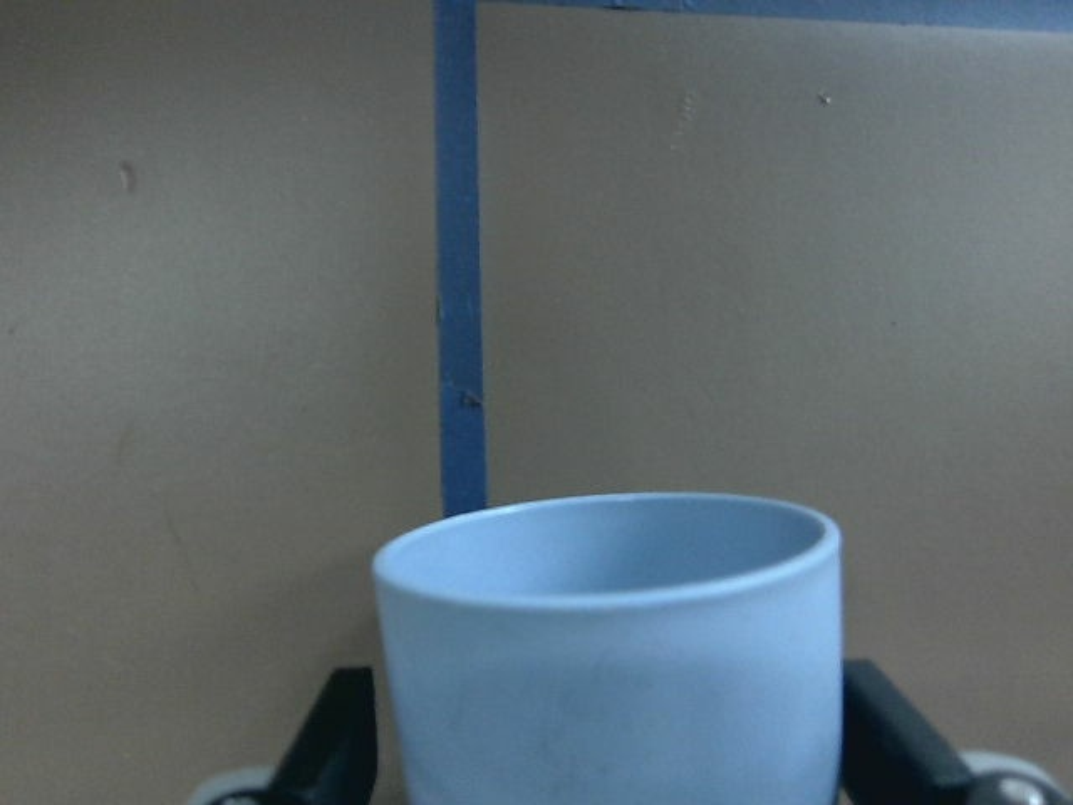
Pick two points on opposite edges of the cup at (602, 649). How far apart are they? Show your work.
Real size ≈ 8.5 cm
Endpoints: (384, 649), (840, 649)
Size in the image = 840 - 384 = 456 px
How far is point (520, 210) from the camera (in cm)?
18.1
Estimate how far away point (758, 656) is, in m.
0.124
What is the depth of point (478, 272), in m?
0.178
